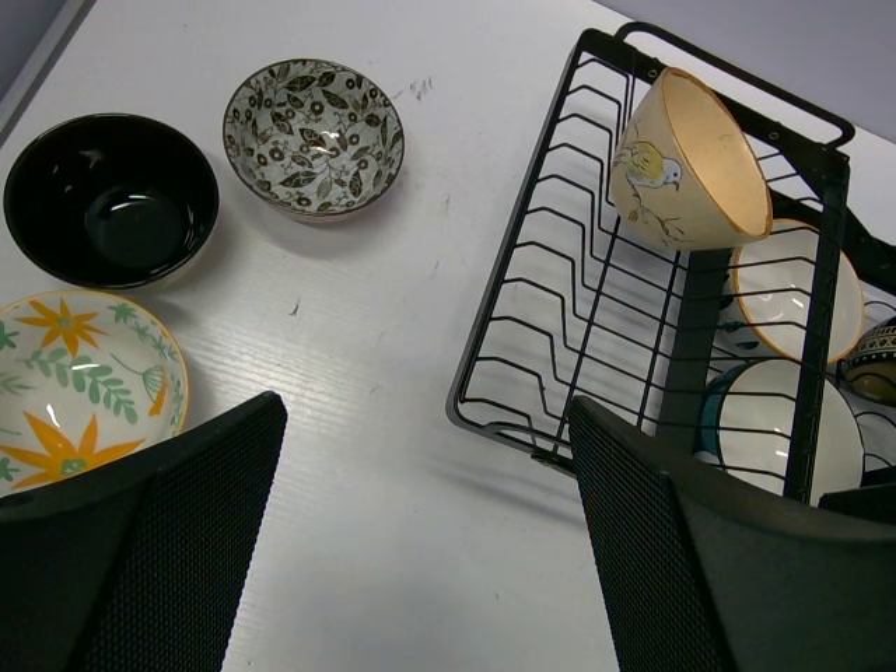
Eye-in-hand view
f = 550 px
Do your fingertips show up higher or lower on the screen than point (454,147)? Lower
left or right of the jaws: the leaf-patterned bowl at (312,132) Left
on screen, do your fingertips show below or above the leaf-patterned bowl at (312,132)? Below
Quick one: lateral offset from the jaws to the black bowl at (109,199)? Left by 22 cm
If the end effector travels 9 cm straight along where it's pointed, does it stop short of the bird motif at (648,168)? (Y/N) Y
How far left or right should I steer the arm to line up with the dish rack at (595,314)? Right by 12 cm
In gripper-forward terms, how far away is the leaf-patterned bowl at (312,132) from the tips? 29 cm
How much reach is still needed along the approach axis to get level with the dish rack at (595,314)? 22 cm
